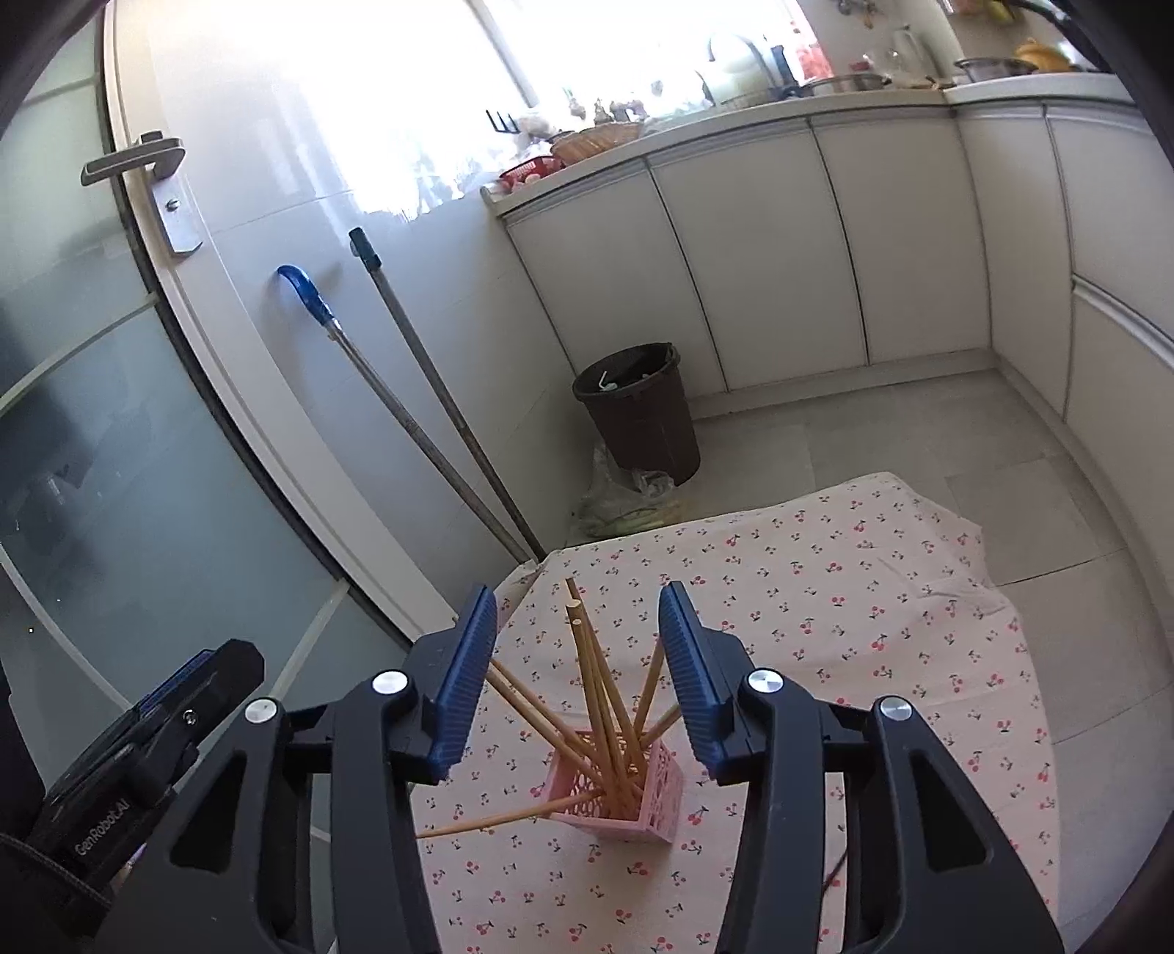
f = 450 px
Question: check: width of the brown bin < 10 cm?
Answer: nope

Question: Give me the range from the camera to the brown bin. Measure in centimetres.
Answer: 95.8 cm

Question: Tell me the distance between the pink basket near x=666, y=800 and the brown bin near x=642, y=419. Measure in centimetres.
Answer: 78.6 cm

